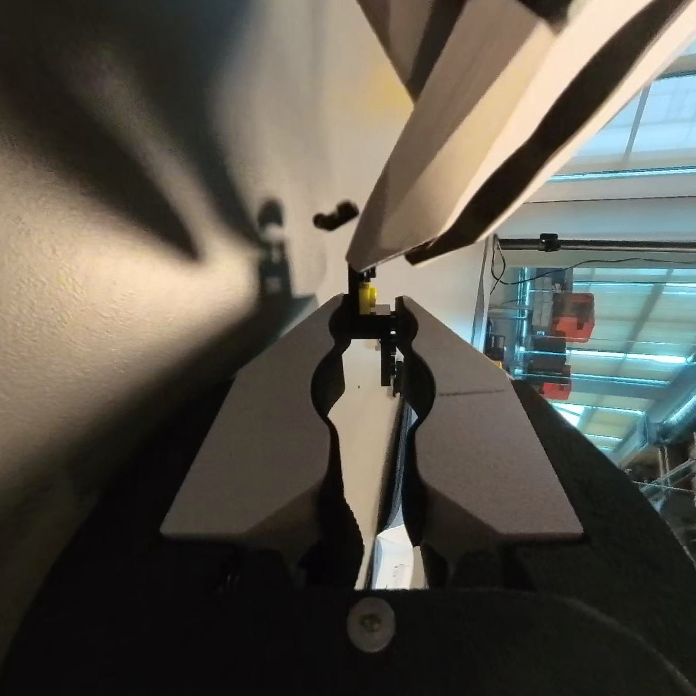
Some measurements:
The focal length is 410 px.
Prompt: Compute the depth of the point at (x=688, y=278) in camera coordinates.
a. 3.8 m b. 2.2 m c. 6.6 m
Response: a. 3.8 m

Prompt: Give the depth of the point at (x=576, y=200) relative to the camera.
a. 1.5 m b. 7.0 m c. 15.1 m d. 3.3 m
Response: d. 3.3 m

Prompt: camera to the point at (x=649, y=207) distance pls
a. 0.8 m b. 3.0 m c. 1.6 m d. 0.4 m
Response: b. 3.0 m

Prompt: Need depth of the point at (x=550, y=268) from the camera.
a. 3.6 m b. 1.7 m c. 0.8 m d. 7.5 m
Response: a. 3.6 m

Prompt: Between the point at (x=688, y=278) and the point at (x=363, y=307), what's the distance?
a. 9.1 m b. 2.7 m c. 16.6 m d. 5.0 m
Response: d. 5.0 m

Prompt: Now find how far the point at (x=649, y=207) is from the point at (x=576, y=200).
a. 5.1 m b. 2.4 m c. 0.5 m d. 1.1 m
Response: c. 0.5 m

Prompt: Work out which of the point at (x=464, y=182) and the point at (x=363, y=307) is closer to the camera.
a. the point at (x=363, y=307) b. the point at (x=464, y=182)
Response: b. the point at (x=464, y=182)

